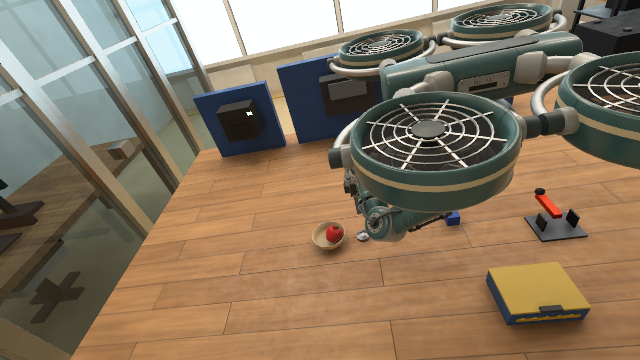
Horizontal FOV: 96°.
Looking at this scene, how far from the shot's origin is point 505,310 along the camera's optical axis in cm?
91.8

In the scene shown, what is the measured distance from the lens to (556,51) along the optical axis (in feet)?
1.821

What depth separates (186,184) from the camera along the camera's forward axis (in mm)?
2012

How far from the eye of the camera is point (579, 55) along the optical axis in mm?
524

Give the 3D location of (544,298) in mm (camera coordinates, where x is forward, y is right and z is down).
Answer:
(892, 692, 365)

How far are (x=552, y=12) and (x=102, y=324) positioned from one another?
1.956 m

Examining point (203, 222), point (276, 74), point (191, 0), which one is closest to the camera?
point (203, 222)

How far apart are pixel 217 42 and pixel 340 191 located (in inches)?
177.32

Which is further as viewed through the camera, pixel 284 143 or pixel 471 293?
pixel 284 143

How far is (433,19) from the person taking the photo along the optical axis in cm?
475.7

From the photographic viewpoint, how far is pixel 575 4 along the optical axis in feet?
11.499

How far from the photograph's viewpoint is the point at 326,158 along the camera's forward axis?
1.890 meters

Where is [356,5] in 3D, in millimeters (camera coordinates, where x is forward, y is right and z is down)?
(4560, 575, -2748)

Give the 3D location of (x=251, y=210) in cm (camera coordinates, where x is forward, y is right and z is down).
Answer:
(164.3, -38.9, 17.3)

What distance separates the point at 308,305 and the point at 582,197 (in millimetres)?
1243

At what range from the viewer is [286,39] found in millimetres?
4883

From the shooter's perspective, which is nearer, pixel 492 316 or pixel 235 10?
pixel 492 316

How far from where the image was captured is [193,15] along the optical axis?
4682mm

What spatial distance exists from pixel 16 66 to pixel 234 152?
4.103ft

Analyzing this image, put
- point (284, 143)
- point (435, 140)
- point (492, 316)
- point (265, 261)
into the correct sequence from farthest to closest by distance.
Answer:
1. point (284, 143)
2. point (265, 261)
3. point (492, 316)
4. point (435, 140)

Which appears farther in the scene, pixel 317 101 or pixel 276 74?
pixel 276 74

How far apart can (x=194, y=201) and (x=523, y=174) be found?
184.3 cm

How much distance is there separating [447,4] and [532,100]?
16.738ft
